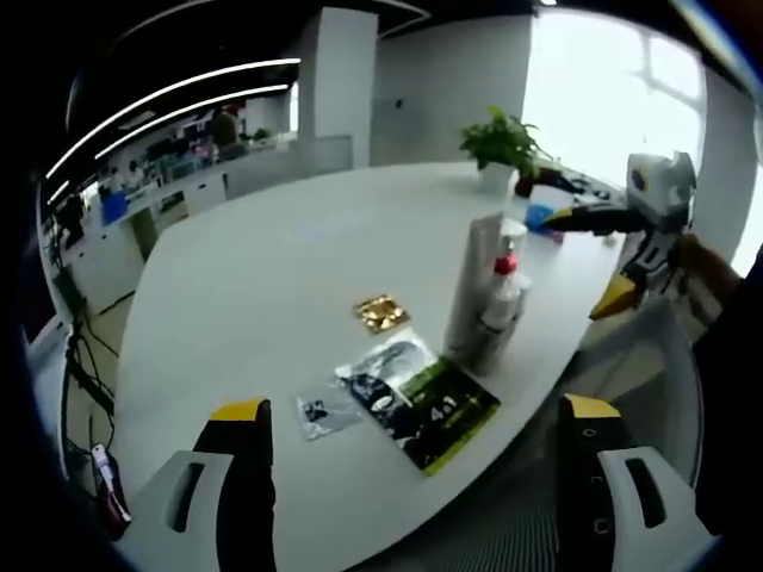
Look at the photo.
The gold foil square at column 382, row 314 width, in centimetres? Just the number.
6.2
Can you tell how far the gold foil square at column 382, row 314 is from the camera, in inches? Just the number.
14.3
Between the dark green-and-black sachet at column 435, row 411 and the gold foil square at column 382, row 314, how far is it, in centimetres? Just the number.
16.5
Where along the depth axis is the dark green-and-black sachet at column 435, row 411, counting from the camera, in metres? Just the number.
0.246
